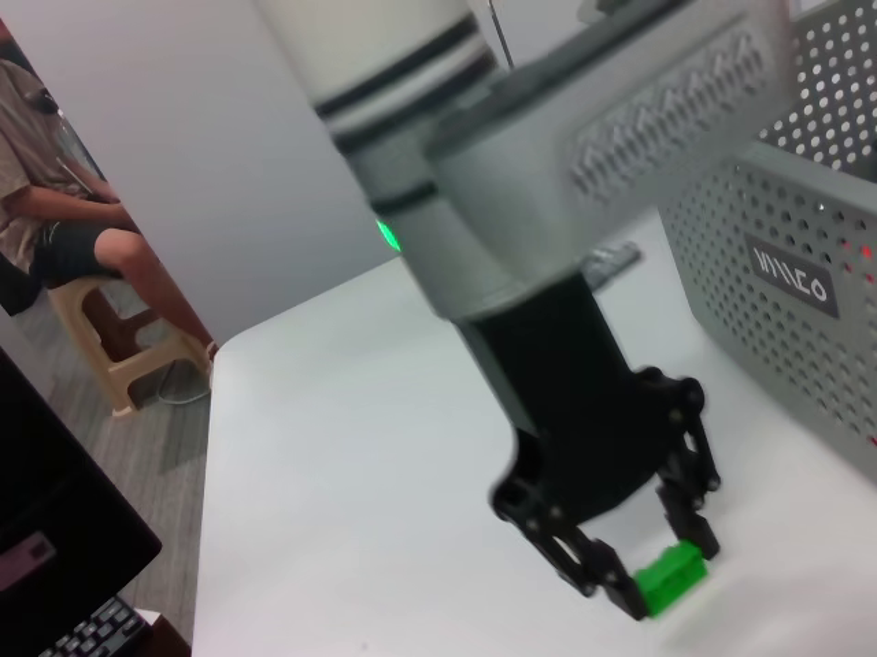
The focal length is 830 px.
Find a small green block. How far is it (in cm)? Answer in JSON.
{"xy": [674, 576], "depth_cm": 32.1}
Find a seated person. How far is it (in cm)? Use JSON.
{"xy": [55, 179], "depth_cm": 219.3}
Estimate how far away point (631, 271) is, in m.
0.575
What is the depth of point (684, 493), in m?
0.313
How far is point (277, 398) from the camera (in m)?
0.626
